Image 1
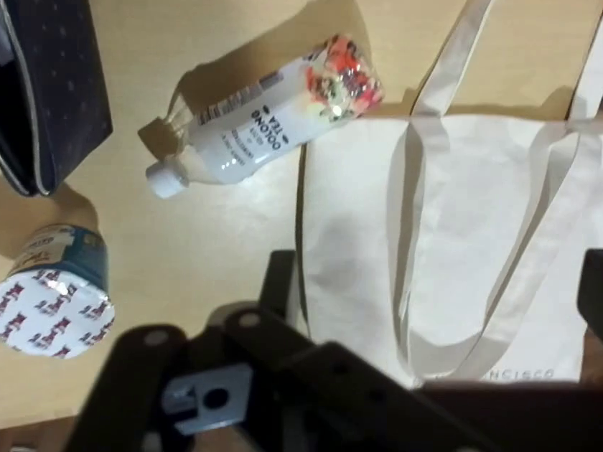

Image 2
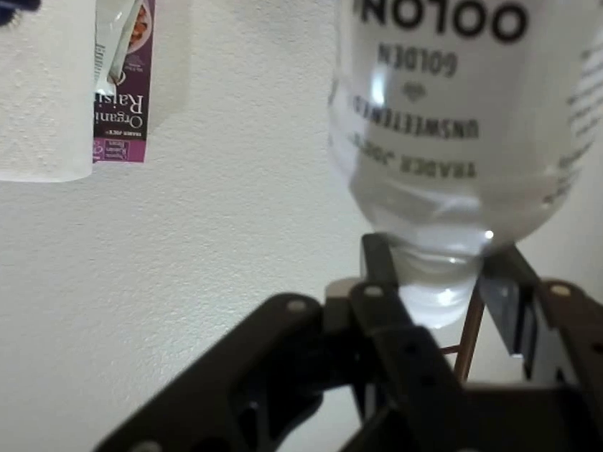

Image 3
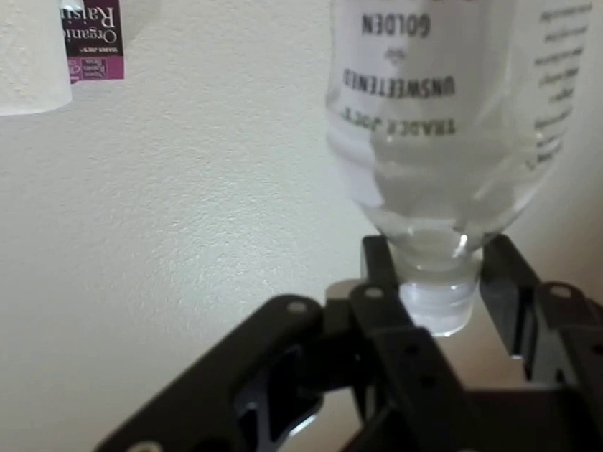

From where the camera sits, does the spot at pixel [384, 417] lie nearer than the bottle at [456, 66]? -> yes
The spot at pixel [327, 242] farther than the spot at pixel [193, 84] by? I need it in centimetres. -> 34.1 cm
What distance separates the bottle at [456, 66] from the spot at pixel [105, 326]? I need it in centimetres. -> 122.8 cm
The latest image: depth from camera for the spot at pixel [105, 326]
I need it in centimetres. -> 121.9 cm
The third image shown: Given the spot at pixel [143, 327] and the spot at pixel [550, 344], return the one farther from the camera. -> the spot at pixel [143, 327]
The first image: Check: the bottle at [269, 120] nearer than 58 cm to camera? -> yes
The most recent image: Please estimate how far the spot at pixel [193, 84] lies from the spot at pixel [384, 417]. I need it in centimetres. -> 105.6 cm
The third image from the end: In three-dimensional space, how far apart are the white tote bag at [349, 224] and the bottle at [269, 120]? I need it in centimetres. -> 16.3 cm
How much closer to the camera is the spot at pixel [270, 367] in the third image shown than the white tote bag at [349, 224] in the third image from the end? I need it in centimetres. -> 43.4 cm
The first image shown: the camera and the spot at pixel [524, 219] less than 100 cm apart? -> yes
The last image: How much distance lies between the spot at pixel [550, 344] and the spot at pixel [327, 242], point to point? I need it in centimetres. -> 130.4 cm
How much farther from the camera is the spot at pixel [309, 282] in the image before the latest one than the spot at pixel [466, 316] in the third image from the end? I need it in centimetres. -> 70.0 cm
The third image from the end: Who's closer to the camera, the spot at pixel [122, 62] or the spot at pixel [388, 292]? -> the spot at pixel [122, 62]
